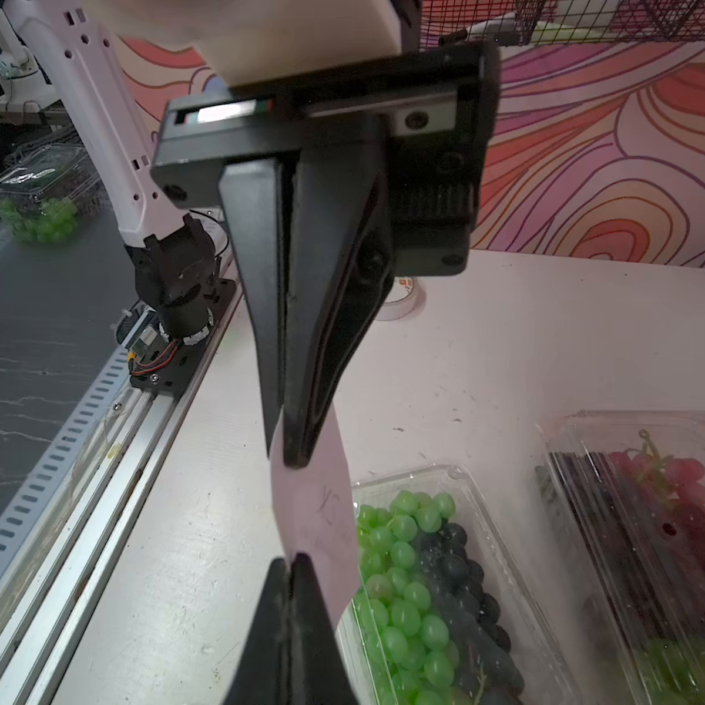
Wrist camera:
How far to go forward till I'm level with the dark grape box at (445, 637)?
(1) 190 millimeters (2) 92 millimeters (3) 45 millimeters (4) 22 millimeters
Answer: 2
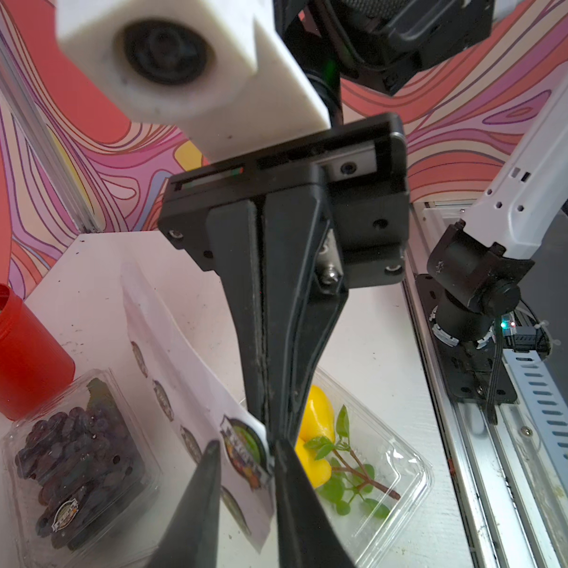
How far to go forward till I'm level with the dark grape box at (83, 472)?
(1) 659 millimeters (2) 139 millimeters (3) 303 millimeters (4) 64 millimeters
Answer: 2
